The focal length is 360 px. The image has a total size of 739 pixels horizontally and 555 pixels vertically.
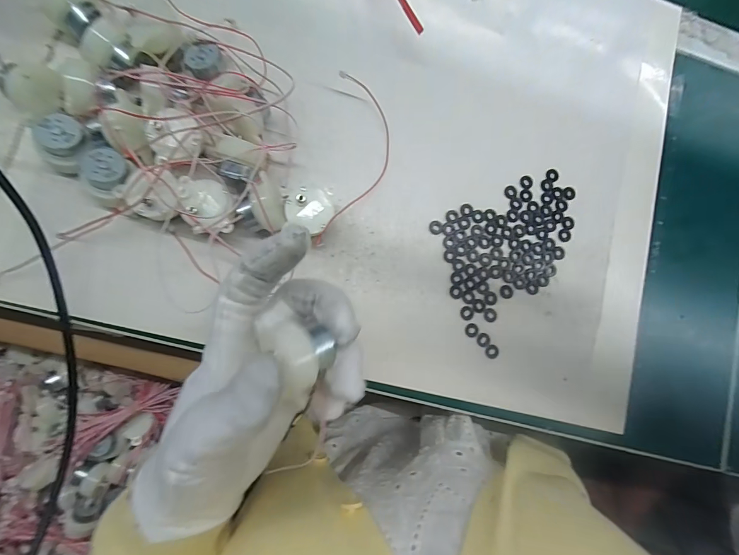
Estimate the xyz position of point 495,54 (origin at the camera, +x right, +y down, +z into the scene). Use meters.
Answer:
(0.105, -0.185, 0.302)

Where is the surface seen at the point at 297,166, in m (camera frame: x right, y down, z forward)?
(-0.052, -0.081, 0.267)

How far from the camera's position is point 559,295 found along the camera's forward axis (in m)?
0.288

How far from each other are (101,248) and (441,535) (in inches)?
10.64

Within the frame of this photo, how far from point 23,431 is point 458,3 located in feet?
1.875

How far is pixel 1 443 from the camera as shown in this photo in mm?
358

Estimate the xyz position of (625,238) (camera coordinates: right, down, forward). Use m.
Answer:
(0.212, -0.032, 0.302)

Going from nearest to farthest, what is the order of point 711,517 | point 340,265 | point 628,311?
point 340,265, point 628,311, point 711,517

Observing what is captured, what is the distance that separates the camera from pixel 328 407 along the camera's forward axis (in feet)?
0.607

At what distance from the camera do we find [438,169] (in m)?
0.282

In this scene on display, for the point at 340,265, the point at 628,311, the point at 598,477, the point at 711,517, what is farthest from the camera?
the point at 598,477

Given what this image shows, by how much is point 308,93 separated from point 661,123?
11.88 inches

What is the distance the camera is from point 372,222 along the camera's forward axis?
27.3 centimetres

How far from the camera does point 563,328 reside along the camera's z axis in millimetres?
285

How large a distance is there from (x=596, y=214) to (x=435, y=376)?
188mm

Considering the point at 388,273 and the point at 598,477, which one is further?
the point at 598,477

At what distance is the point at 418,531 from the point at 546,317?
0.584 feet

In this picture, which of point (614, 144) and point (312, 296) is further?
point (614, 144)

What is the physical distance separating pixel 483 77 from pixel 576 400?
268mm

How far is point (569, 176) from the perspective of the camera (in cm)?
29.8

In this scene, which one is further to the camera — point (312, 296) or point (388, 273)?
point (388, 273)

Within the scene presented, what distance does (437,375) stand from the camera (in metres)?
0.267

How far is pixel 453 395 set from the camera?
0.267 meters
